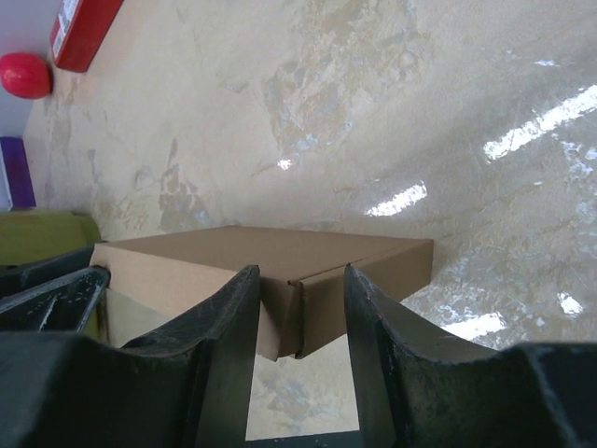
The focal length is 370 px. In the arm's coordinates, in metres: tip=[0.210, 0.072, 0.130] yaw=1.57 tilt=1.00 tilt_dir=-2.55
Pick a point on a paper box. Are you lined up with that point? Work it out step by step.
Paper box: at (280, 258)
Where the gripper would land if lowered vertically: (302, 273)
Gap right in the picture ≈ -0.034 m
Gap up in the picture ≈ -0.001 m
Picture right, in the arm's axes = (cos(yaw), sin(yaw)) = (cos(1.57), sin(1.57)) = (0.001, 1.000)
Picture up, in the arm's axes = (-sin(yaw), cos(yaw)) = (-1.000, 0.001)
Move = gap right * picture right + gap up * picture up = -0.034 * (0.001, 1.000) + (-0.001) * (-1.000, 0.001) = (0.001, -0.034) m
Target = tip + move = (0.210, 0.072) + (0.001, -0.034) = (0.211, 0.038) m
Distance to move = sqrt(0.001^2 + (-0.034)^2) = 0.034 m
Lined up (within 0.02 m)? 0.034 >= 0.02, so no
